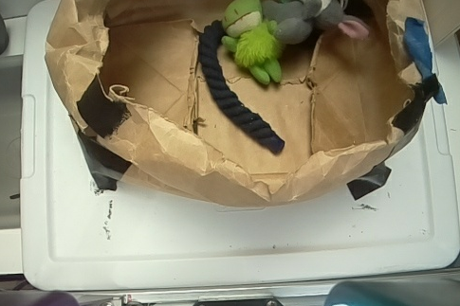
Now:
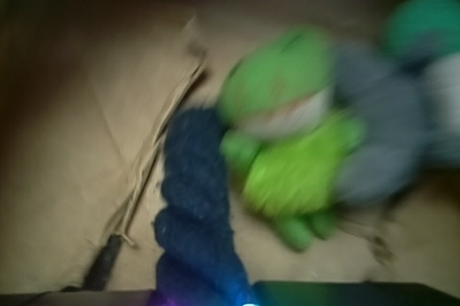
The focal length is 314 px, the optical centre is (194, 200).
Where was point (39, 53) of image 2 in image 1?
[118, 60]
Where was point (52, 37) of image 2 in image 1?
[122, 50]
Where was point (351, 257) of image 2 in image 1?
[300, 92]
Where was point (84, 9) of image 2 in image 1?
[132, 32]
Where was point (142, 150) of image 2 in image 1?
[190, 83]
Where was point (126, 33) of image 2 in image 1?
[158, 36]
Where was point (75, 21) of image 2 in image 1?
[130, 39]
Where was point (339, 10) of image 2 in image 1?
out of view
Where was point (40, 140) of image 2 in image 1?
[138, 99]
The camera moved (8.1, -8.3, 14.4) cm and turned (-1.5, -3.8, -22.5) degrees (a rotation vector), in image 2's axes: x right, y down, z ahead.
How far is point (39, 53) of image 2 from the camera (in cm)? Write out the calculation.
Match in image 1: (118, 60)
Lens distortion: too large to triangulate
Depth by eye ≈ 14.9 cm
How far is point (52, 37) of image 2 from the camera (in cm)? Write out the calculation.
Match in image 1: (122, 50)
Lens distortion: too large to triangulate
Depth by eye ≈ 14.9 cm
